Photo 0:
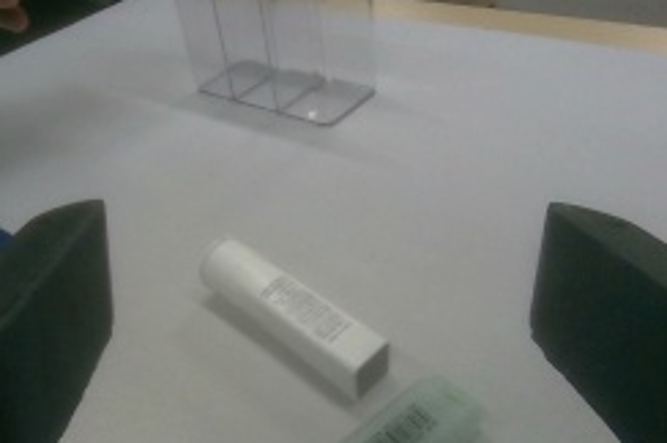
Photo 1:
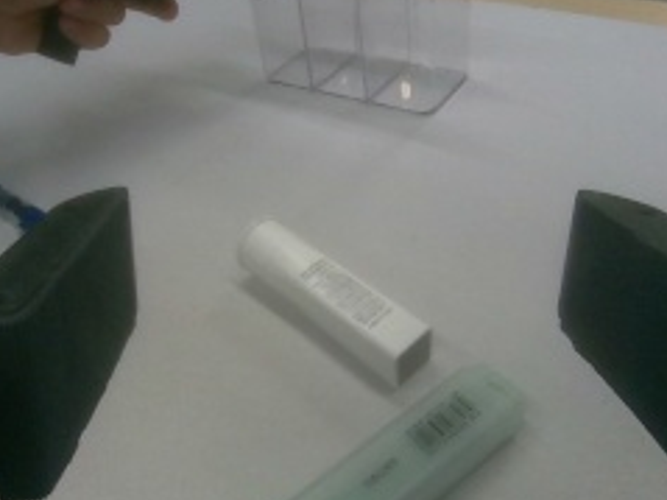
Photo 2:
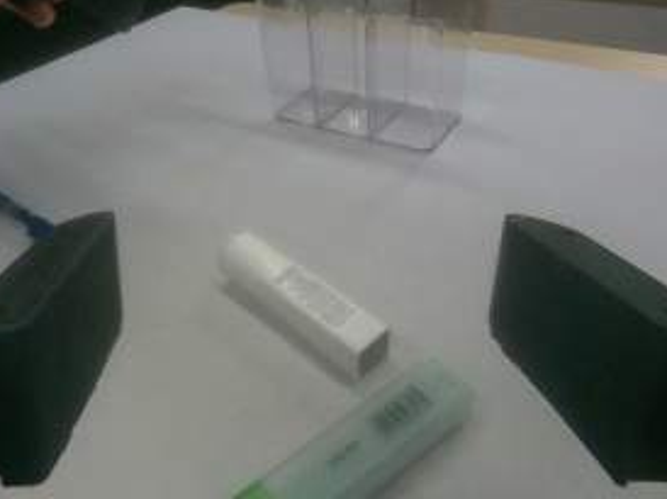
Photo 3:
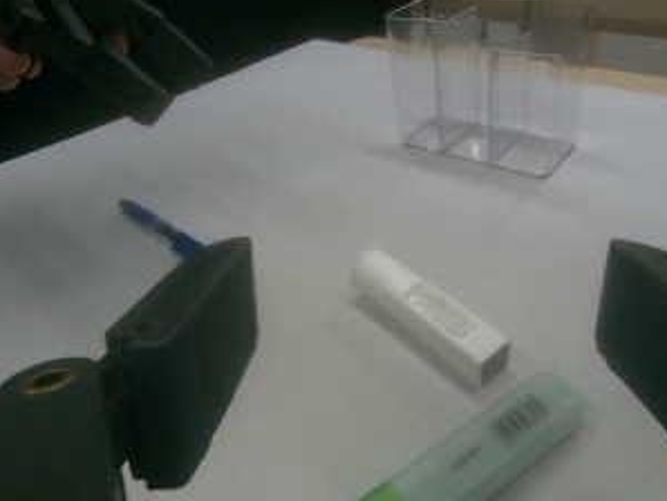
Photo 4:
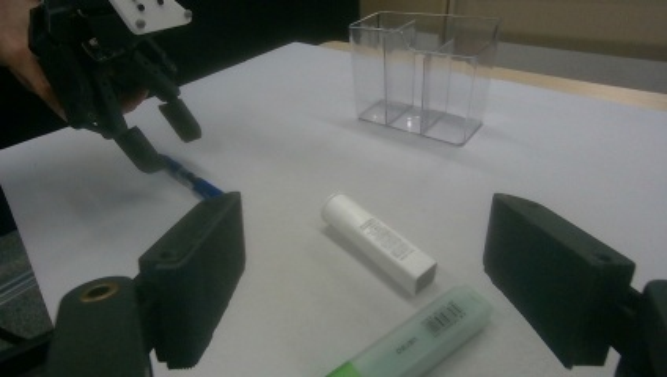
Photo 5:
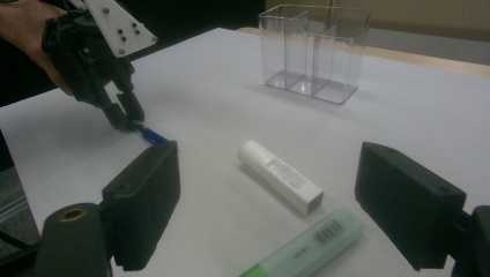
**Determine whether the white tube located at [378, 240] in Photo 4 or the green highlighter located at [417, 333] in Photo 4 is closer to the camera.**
green highlighter

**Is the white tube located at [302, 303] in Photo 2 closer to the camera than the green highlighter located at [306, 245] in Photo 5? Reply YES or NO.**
NO

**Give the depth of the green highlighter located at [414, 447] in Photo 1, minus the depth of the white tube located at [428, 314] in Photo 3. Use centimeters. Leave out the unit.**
-4.2

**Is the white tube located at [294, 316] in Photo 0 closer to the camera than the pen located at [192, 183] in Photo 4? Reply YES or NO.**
YES

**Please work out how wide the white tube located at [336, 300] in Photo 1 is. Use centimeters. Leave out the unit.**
2.3

